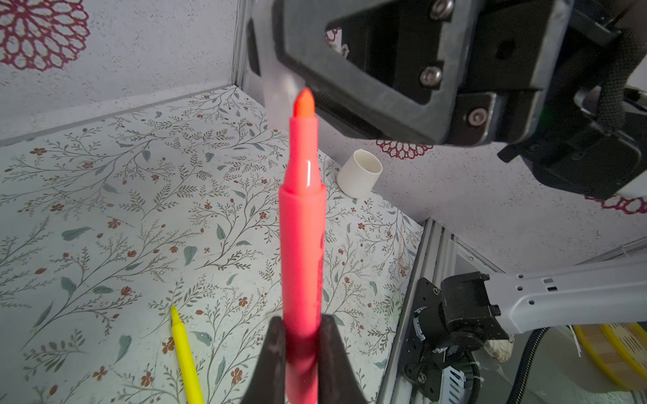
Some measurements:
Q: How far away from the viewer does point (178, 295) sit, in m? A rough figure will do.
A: 0.33 meters
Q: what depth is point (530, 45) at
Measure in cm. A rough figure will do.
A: 8 centimeters
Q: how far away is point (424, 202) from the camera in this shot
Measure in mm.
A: 642 millimeters
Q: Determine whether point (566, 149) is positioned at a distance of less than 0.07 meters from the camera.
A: No
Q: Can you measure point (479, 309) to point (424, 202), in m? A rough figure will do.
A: 0.37 meters
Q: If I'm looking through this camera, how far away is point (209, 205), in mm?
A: 440 millimeters
